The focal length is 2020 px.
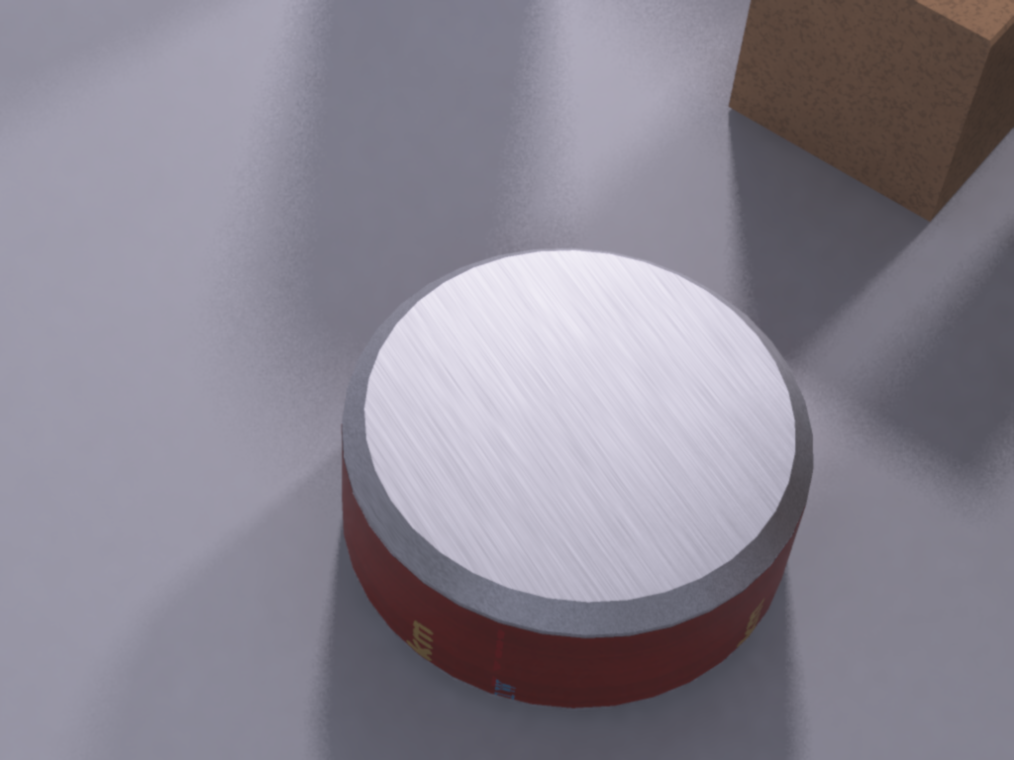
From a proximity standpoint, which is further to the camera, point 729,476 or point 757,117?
point 757,117

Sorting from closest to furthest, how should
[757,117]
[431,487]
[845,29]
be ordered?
[431,487]
[845,29]
[757,117]

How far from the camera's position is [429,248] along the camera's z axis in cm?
42.6

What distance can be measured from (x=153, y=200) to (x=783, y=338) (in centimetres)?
13.6

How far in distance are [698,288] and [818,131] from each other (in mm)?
81

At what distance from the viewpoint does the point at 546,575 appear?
0.339 metres

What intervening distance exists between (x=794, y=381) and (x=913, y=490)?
0.043 m

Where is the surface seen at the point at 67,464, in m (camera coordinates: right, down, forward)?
(-0.085, 0.016, 0.388)

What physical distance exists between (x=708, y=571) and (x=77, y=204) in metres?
0.167

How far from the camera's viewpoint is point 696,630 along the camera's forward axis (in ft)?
1.135

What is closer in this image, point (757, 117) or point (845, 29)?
point (845, 29)

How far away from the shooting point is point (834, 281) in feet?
1.404

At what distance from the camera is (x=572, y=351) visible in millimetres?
368

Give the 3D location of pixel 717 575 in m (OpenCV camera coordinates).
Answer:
(0.036, 0.033, 0.342)

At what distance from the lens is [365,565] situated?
1.185 feet

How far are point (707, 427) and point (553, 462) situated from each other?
0.029 metres

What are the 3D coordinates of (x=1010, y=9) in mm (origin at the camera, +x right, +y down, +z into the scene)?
(101, -74, 403)

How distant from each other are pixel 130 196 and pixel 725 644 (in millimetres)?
163

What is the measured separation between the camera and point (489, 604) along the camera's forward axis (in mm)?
338

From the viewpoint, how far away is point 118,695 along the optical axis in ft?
1.179

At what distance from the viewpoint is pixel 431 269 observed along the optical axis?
0.423 meters

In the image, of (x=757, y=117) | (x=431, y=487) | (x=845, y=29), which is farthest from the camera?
(x=757, y=117)

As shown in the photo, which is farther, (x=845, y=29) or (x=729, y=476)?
(x=845, y=29)
